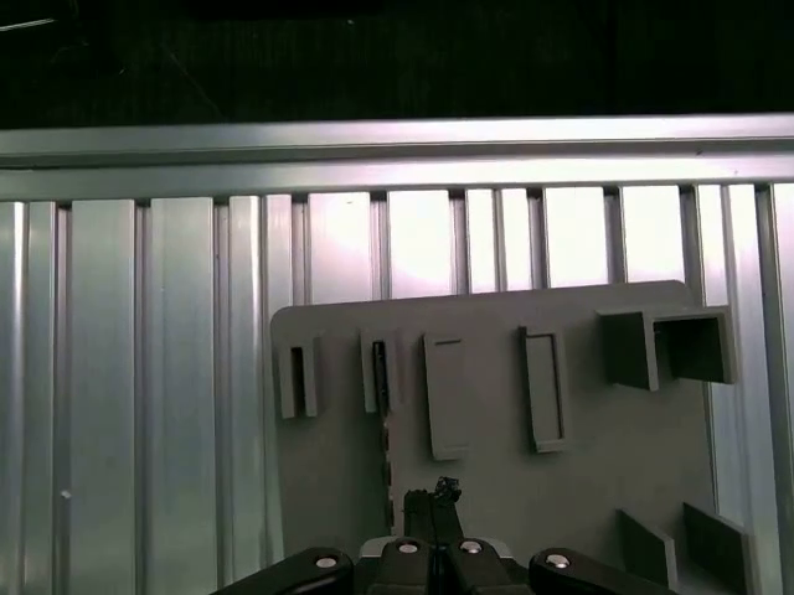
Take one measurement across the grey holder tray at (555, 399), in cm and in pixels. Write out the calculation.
Real size ~ 20.6 cm
Opposite edges: (281, 466), (705, 437)
Apparent size = sqrt((705 - 281)**2 + (466 - 437)**2) = 425 px
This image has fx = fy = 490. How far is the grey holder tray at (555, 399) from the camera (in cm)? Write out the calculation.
Depth = focal length * real size / apparent size = 490 * 20.6 / 425 = 23.8 cm
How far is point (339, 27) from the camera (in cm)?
109.3
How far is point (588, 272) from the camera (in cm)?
24.7
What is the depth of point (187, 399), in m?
0.24
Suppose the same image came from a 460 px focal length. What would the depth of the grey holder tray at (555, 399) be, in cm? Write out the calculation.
Depth = focal length * real size / apparent size = 460 * 20.6 / 425 = 22.3 cm
